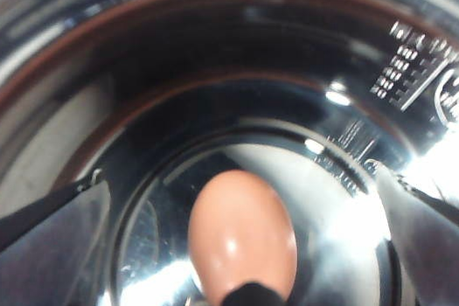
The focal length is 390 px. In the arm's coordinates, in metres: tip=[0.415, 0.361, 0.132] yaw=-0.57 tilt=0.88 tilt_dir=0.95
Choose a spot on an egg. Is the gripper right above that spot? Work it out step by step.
Egg: at (241, 232)
Where the gripper would land: (242, 197)
Gap right in the picture: about 0.000 m
Gap up in the picture: about -0.013 m
Picture right, in the arm's axes = (cos(yaw), sin(yaw)) = (cos(-0.57), sin(-0.57)) = (0.842, -0.540)
Picture up, in the arm's axes = (-sin(yaw), cos(yaw)) = (0.540, 0.842)
Move = gap right * picture right + gap up * picture up = 0.000 * (0.842, -0.540) + (-0.013) * (0.540, 0.842) = (-0.007, -0.011) m
Goal = tip + move = (0.415, 0.361) + (-0.007, -0.011) = (0.408, 0.350) m
Length of the move = sqrt((-0.007)^2 + (-0.011)^2) = 0.013 m
Lined up (within 0.02 m)? 0.013 < 0.02, so yes
